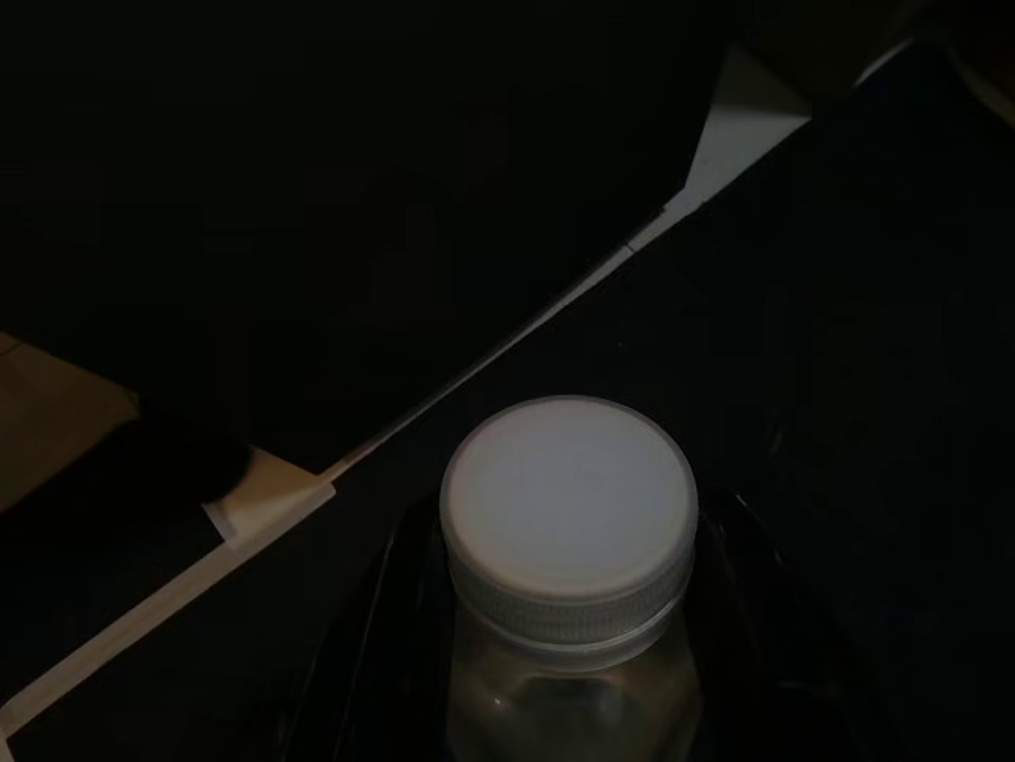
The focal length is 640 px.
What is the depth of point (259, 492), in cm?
65.1
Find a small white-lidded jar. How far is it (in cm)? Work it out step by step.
Position in the image: (568, 496)
Opposite edges: (454, 580), (687, 578)
Size in the image = √((687 - 454)² + (580 - 578)²) = 233 px
Real size ≈ 3.0 cm
Distance = focal length · real size / size in the image = 640 · 3.0 / 233 = 8.2 cm
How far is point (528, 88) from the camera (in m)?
0.34
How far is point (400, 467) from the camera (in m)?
0.64
